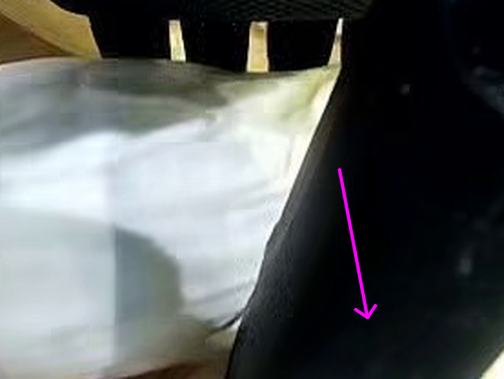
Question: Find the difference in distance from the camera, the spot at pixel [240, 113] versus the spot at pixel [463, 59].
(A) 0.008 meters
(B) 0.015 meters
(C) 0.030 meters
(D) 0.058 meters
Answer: D

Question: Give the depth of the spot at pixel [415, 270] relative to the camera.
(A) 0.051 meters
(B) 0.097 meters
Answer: A

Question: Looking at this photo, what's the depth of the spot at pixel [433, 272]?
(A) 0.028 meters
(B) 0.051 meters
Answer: B

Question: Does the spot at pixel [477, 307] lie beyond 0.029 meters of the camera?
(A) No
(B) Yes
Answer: B

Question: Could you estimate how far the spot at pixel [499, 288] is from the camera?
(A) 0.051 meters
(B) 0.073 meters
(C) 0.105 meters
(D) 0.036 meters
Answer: A

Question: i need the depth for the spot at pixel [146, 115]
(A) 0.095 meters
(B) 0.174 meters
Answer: A

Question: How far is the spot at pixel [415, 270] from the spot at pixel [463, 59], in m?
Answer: 0.020 meters

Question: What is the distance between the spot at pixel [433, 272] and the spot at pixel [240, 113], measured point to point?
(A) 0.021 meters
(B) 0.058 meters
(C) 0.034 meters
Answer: B

